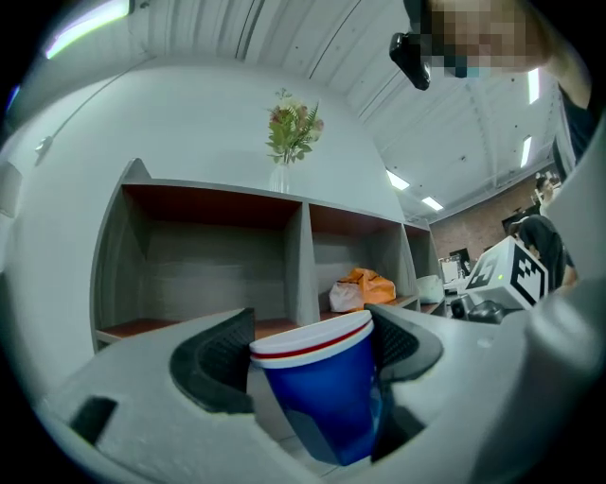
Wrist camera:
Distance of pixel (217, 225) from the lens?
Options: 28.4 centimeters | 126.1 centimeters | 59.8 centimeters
28.4 centimeters
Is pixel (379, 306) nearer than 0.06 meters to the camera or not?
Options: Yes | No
No
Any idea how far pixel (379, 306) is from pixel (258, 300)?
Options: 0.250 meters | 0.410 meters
0.250 meters
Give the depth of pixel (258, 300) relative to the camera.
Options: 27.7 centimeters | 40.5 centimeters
27.7 centimeters
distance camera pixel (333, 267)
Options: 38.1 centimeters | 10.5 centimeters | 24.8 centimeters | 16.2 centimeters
38.1 centimeters
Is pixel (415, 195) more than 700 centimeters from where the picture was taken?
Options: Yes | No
No
